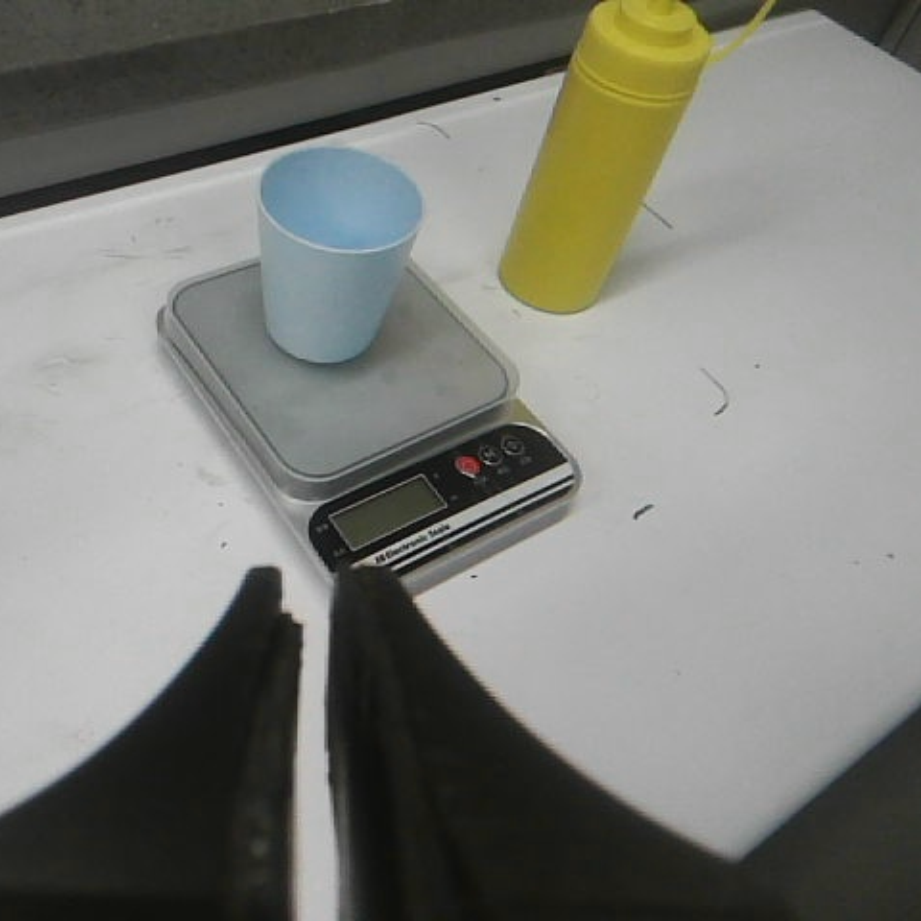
To get the bottle over to the cup, would it have to go right or left in the image?
Left.
The scale at (403, 459): which way does the bottle have to move to get there, right or left?
Left.
Would you say the cup is wider than 1 inch?
Yes.
In image coordinates, must the scale at (403, 459) move up or down to reach the cup?
Up.
In the picture, does the path from the cup to the bottle go down or up?
Up.
